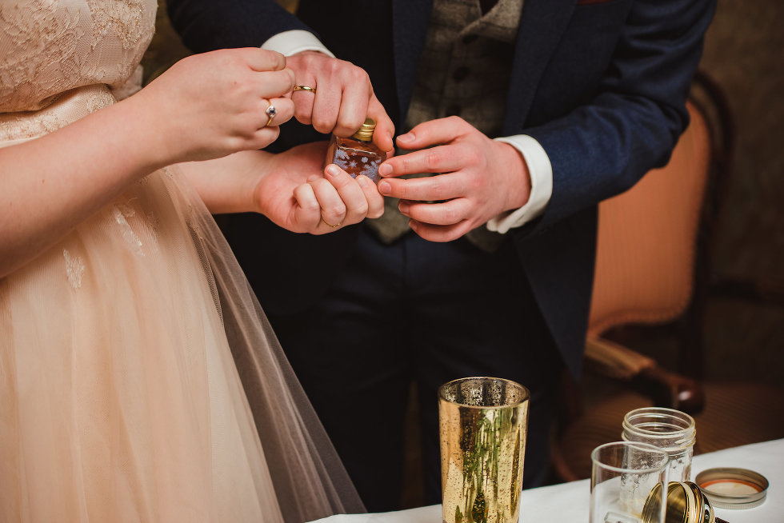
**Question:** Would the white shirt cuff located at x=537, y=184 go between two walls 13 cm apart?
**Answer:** yes

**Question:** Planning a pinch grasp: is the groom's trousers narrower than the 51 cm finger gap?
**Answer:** yes

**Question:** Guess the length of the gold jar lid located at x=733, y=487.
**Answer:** That's around 7.0 cm.

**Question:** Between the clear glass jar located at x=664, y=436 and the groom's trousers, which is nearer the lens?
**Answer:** The clear glass jar, it seems.

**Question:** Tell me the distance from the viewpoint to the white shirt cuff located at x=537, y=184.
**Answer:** About 106.0 cm.

